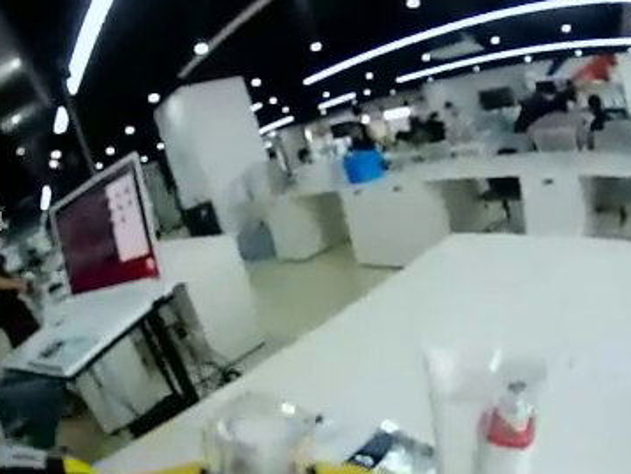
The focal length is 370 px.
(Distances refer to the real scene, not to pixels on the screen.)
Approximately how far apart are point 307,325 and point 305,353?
6.133 feet

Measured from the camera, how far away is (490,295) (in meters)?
0.664

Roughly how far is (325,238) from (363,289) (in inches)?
54.53

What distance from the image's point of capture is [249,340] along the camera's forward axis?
88.97 inches

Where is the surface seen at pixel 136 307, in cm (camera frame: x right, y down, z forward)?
(-28.2, 10.6, 52.8)

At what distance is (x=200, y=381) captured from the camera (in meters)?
2.022

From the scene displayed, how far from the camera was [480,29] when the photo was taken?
477.3 centimetres

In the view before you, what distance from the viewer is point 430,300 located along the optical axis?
28.06 inches

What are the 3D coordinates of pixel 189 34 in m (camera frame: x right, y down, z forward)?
(-1.259, -2.302, 3.472)

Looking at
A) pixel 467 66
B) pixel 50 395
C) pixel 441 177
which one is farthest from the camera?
pixel 467 66

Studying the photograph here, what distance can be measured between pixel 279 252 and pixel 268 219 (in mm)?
400

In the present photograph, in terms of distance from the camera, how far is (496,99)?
4.901 metres

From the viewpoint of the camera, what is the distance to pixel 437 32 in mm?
4506

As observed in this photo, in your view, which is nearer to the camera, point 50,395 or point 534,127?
point 50,395

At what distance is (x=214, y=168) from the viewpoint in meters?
4.629

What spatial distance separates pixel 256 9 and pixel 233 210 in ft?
8.459

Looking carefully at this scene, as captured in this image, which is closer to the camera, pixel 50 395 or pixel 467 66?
pixel 50 395

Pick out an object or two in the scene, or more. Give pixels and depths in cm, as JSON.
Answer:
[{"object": "tube", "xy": [457, 420], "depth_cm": 23.7}, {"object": "red-banded bottle", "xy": [508, 450], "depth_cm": 19.8}]
